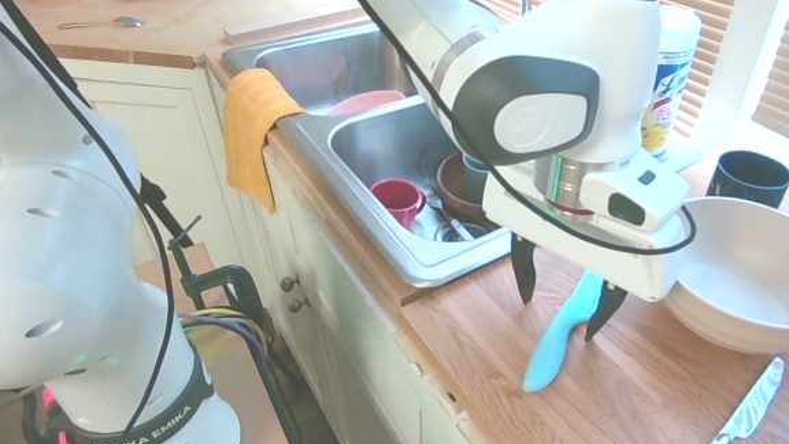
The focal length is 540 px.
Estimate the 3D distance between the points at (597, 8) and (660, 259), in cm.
20.4
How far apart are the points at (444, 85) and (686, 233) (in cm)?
24.2
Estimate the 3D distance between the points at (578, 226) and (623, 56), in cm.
16.9
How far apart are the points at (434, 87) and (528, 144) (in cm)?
8.3
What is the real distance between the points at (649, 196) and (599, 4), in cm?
15.5
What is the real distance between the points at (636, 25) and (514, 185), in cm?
20.0
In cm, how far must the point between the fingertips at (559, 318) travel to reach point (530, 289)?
4.3
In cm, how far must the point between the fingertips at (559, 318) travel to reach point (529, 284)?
4.8
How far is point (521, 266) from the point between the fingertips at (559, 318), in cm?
7.2
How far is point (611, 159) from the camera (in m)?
0.43
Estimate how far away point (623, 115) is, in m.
0.41
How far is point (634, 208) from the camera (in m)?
0.42
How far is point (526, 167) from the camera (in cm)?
51.5
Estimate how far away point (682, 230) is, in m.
0.45
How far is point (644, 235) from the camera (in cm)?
43.3
